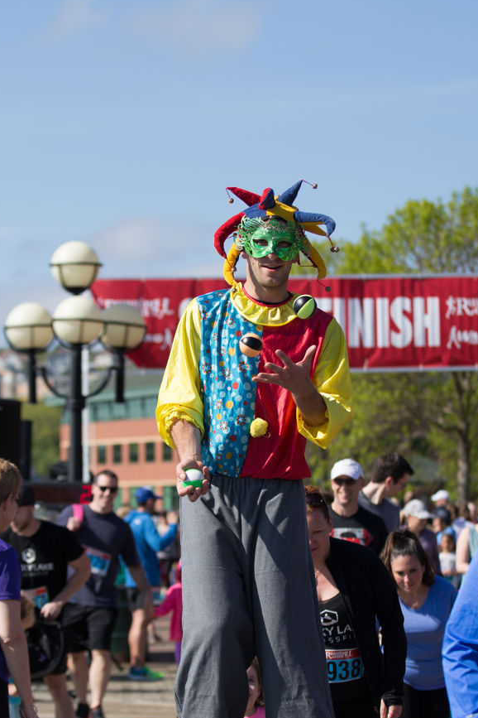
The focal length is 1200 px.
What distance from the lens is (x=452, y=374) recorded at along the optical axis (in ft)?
132

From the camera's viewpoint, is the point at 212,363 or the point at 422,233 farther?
the point at 422,233

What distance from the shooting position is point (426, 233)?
130 ft

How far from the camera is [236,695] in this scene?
153 inches

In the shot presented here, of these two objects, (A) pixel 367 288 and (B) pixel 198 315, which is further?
(A) pixel 367 288

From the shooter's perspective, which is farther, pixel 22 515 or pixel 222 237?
pixel 22 515

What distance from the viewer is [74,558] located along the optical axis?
29.0ft

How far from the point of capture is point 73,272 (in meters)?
14.3

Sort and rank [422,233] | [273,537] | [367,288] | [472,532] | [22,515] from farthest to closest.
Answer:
[422,233]
[367,288]
[472,532]
[22,515]
[273,537]

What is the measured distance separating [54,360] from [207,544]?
2406 centimetres

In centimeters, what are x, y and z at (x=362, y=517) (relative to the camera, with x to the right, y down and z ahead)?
(86, 110, 833)

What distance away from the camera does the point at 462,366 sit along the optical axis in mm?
17797

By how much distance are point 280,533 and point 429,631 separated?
3.13 m

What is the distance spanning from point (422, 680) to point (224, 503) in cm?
318

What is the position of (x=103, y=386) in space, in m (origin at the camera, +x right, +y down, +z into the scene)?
(-1.72, 0.35, 15.20)

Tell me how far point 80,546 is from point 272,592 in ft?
17.3

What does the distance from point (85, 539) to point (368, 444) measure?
30283 millimetres

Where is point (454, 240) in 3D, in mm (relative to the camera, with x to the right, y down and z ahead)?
(7063, -3877, 39211)

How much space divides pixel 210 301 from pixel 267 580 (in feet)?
3.31

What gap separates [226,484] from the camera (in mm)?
3990

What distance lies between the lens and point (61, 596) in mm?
8740

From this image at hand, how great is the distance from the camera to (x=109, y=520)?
35.4 ft

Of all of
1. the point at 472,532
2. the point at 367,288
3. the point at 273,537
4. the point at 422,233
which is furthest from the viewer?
the point at 422,233
